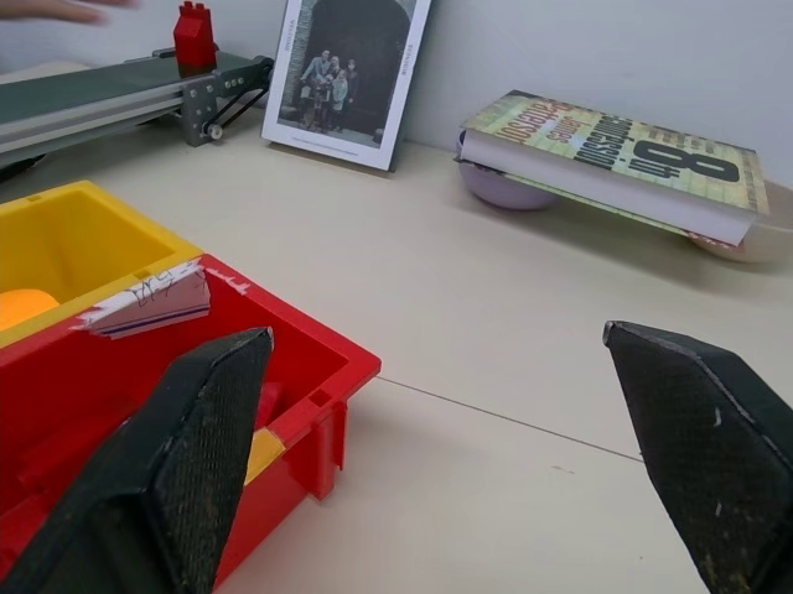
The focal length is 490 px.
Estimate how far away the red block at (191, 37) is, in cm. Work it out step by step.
True size: about 4.3 cm
Endpoints: (174, 41), (213, 33)
Size in the image = sqrt((213 - 174)^2 + (41 - 33)^2) = 40 px
Distance from the camera = focal length * true size / size in the image = 490 * 4.3 / 40 = 52.7 cm
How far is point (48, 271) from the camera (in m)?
0.305
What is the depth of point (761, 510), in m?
0.061
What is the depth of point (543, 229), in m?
0.502
